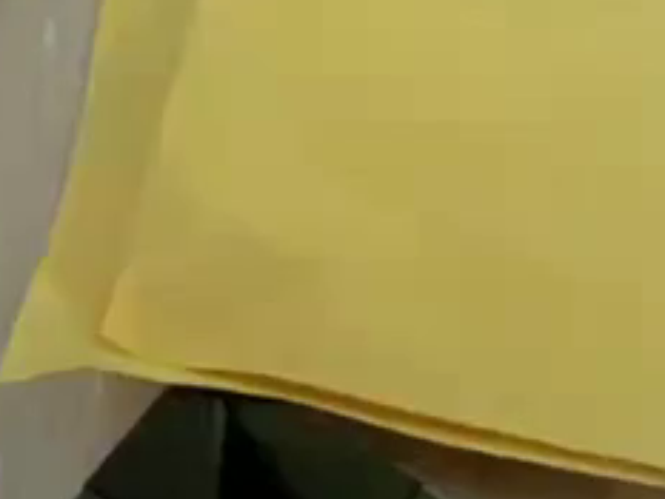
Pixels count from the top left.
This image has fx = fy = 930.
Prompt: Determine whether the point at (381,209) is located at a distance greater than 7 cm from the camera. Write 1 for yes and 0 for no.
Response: 1

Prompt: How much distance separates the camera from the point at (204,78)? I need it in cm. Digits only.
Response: 11.8

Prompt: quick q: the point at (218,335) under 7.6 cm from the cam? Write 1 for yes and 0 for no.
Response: 0

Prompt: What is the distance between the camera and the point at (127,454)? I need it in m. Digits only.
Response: 0.079

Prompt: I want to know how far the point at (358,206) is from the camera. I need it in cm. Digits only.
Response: 11.1

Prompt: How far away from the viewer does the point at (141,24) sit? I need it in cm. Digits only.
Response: 12.2

